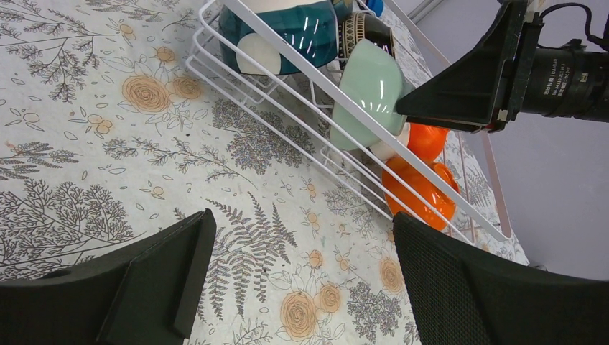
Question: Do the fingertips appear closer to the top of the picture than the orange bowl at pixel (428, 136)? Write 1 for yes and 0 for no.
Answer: 0.

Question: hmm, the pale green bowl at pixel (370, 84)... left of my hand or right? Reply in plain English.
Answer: Pretty sure it's right.

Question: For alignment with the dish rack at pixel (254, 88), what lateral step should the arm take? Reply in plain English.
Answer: 1.9 in left to line up with the dish rack.

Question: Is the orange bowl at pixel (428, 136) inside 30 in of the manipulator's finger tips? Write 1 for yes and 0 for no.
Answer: 1

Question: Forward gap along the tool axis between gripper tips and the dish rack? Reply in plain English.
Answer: It's 6.8 in.

